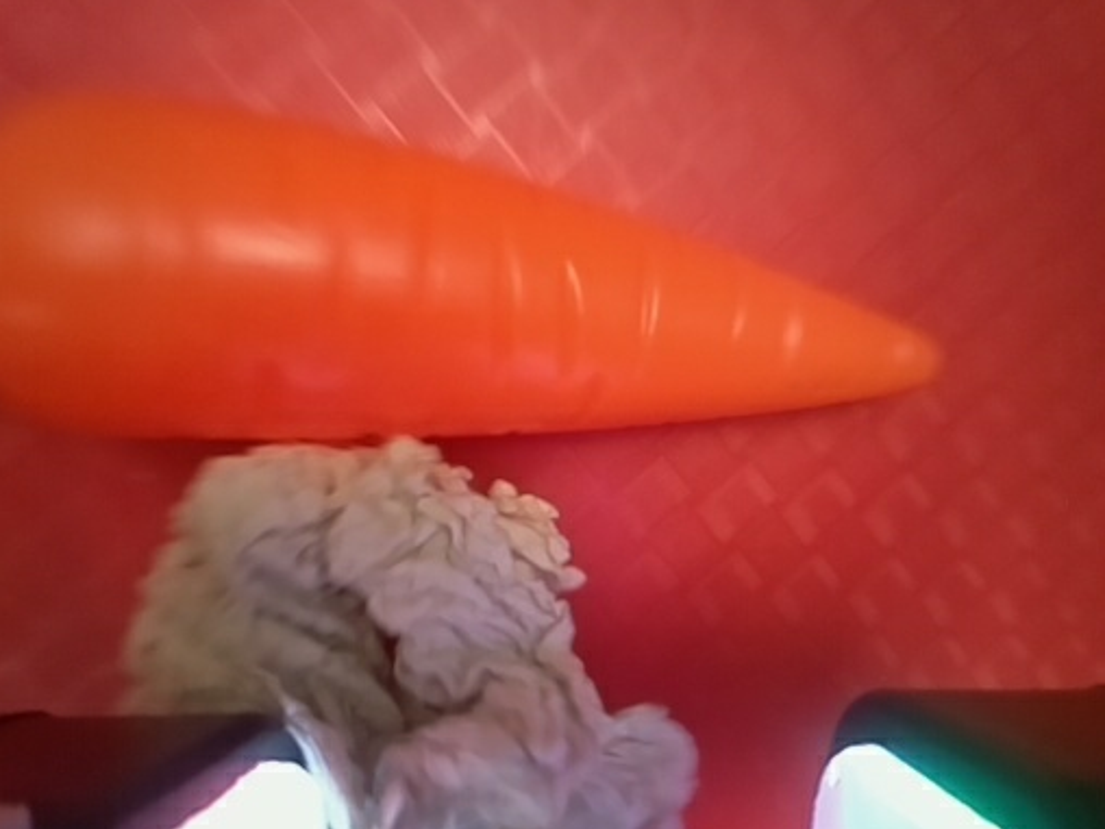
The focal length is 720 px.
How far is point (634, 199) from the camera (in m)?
0.08
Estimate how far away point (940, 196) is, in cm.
8.8
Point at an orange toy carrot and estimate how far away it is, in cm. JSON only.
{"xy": [142, 266], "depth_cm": 5.3}
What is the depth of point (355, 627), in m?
0.07
